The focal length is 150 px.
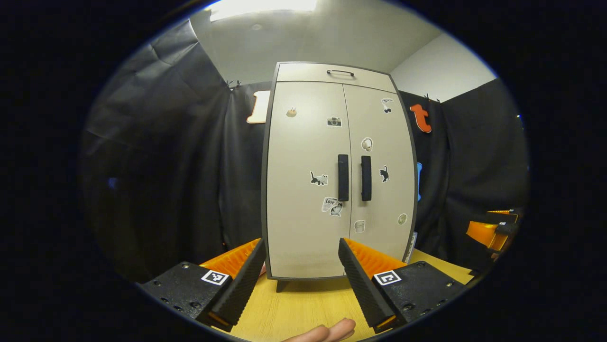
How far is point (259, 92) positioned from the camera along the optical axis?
2.816 feet

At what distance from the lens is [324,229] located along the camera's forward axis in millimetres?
404

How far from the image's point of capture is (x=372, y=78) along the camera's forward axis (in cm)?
45.5

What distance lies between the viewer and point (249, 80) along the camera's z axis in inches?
36.92

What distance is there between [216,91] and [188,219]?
0.82 metres

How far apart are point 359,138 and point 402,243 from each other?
432 mm

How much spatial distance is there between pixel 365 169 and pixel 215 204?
81.7 centimetres

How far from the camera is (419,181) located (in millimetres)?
697

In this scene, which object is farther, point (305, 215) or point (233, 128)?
point (233, 128)

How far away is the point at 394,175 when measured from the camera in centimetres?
41.3

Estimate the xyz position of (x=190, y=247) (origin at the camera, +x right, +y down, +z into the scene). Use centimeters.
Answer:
(-54.3, 40.7, 49.1)

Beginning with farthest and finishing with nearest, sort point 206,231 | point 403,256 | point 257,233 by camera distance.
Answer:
point 257,233 → point 206,231 → point 403,256

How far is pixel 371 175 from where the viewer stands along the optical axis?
38.3 centimetres

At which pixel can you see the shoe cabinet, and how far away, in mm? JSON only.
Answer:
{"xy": [339, 171], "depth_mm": 390}

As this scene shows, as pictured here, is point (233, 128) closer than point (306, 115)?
No

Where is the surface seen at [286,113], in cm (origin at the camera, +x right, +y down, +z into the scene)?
(-5.1, -21.0, 43.4)

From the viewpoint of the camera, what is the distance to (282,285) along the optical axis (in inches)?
16.92

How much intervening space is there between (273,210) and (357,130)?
364 millimetres
